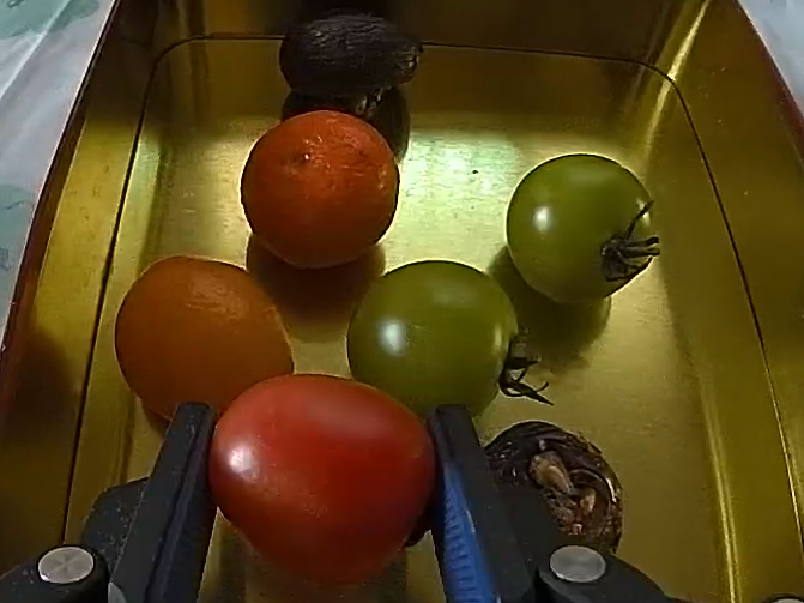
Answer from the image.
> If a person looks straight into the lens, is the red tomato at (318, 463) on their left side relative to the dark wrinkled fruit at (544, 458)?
No.
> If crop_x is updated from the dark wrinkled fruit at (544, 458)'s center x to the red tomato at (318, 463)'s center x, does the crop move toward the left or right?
Left.
